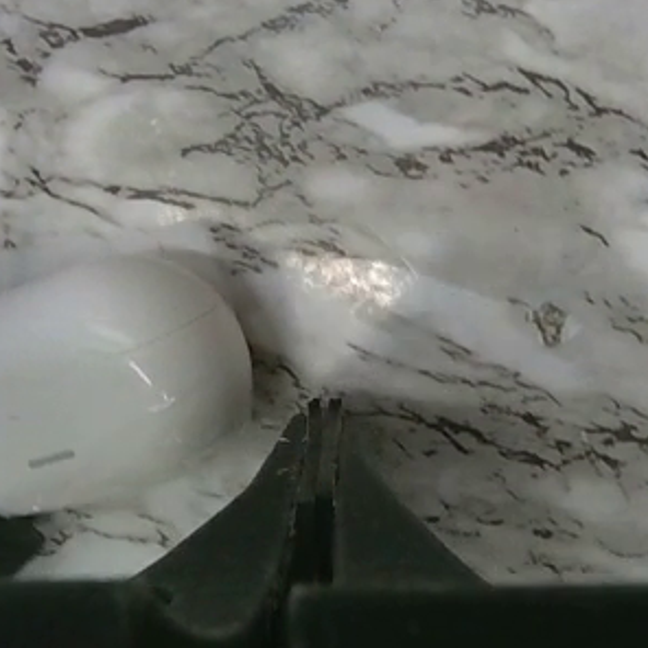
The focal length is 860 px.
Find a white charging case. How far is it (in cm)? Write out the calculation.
Pixel: (90, 379)
Opposite edges: (39, 282), (116, 498)
Span in the image = √((116 − 39)² + (498 − 282)²) = 229 px
True span ≈ 3.9 cm
Depth = focal length × true span / span in the image = 860 × 3.9 / 229 = 14.6 cm
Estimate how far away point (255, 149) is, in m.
0.141
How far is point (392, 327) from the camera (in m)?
0.144
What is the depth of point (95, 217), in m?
0.153
